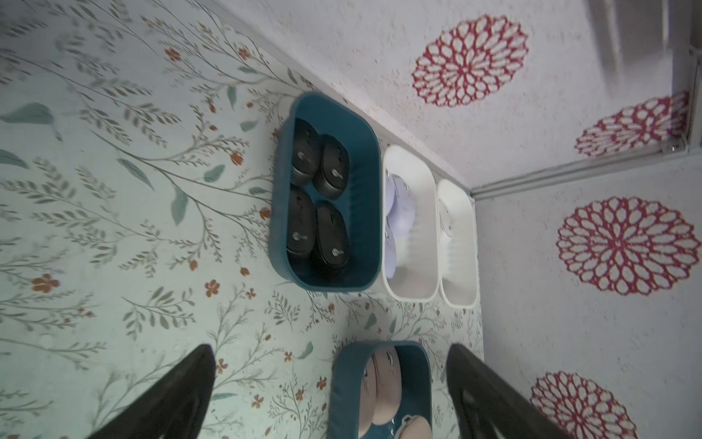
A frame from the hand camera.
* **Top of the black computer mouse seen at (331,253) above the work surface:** 2.9 cm
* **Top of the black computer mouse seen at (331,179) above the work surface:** 2.7 cm
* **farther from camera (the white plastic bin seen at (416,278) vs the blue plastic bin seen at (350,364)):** The white plastic bin
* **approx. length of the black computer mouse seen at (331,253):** 9.9 cm
